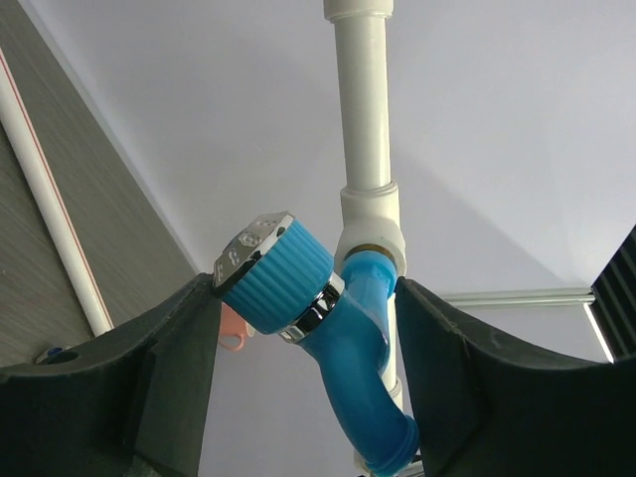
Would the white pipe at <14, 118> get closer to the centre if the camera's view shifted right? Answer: no
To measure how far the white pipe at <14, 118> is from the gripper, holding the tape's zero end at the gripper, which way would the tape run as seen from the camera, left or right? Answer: left
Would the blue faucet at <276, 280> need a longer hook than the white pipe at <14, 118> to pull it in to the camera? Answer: no
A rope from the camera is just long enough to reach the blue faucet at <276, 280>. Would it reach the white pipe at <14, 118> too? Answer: no
